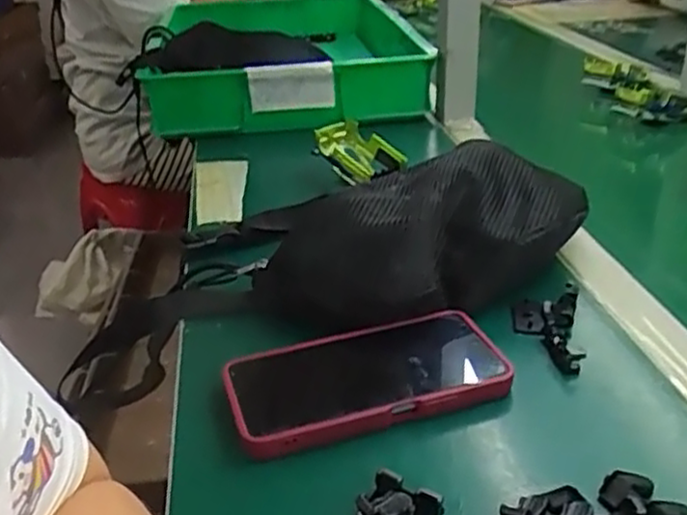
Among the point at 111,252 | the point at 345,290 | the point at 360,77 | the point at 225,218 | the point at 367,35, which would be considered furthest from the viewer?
the point at 111,252

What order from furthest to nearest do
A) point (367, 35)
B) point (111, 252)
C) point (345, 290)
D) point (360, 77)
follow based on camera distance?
point (111, 252)
point (367, 35)
point (360, 77)
point (345, 290)

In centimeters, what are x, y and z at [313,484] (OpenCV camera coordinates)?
(-1.6, 12.0, 37.9)

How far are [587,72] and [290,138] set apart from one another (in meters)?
0.413

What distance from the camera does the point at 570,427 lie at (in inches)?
16.91

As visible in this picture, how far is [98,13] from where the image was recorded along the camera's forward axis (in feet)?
4.285

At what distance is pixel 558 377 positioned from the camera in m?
0.458

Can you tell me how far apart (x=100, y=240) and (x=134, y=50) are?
379mm

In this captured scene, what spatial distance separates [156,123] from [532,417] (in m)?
0.567

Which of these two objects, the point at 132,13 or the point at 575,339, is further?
the point at 132,13

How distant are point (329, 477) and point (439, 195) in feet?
0.734

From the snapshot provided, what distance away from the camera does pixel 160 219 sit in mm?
1524

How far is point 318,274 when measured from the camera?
47.5cm

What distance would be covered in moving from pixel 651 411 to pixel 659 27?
2.925 ft

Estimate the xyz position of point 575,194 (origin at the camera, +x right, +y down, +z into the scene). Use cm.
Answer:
(17.4, -4.7, 54.1)

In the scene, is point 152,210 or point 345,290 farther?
point 152,210

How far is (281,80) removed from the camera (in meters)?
0.842

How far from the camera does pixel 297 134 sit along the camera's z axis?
794mm

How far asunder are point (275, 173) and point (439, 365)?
0.933 feet

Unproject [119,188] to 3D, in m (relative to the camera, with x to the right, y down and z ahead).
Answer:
(-0.471, -0.145, 1.509)

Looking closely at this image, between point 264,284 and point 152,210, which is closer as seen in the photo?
point 264,284

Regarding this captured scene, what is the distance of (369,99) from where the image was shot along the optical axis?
2.938ft

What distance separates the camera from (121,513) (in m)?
0.313
